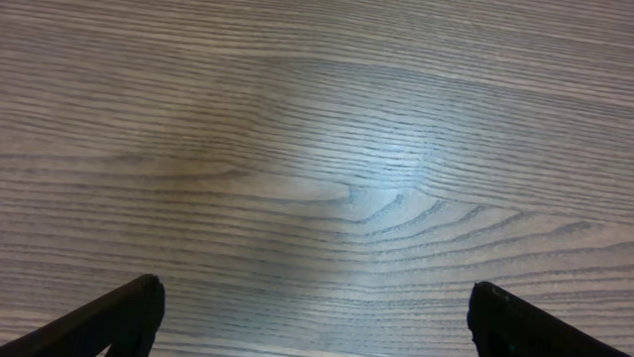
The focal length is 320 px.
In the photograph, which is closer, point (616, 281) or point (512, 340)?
point (512, 340)

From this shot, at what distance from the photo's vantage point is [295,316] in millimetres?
232

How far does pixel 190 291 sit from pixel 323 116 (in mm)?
156

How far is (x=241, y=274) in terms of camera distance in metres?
0.23

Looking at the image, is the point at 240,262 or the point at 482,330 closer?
the point at 482,330

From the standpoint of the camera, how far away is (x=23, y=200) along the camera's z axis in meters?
0.22

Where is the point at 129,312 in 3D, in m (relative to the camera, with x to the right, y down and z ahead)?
(-0.047, 0.033, 0.079)

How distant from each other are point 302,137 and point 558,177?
0.19 m

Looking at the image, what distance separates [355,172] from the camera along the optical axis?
23.2 cm

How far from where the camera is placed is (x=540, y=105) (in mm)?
238

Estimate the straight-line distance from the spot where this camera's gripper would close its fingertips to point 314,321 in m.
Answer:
0.15

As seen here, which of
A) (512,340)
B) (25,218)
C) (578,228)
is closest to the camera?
(512,340)

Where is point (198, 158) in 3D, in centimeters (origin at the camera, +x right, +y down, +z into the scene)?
(-8.4, -1.5, 22.6)

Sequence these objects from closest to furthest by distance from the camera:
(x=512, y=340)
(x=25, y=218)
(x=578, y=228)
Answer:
(x=512, y=340), (x=25, y=218), (x=578, y=228)

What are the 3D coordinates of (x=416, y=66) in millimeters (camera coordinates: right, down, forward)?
(72, -82, 233)

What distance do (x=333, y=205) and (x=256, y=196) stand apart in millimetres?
55

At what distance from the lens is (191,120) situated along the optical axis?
0.739 ft

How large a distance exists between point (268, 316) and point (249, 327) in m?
0.02

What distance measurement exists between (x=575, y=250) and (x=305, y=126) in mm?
224

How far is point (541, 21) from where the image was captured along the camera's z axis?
9.33 inches

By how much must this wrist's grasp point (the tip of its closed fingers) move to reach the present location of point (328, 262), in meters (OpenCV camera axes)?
(0.009, 0.026, 0.137)

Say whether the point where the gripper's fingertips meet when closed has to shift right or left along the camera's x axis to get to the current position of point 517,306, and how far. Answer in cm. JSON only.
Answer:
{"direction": "right", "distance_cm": 4.8}

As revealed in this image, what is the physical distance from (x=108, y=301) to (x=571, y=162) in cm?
29.5

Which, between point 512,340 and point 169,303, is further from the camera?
point 169,303

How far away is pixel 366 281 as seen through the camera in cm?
23.4

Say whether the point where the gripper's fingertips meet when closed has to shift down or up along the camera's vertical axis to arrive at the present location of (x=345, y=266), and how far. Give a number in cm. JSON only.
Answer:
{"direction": "down", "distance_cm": 2.9}

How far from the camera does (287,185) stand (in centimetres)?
23.0
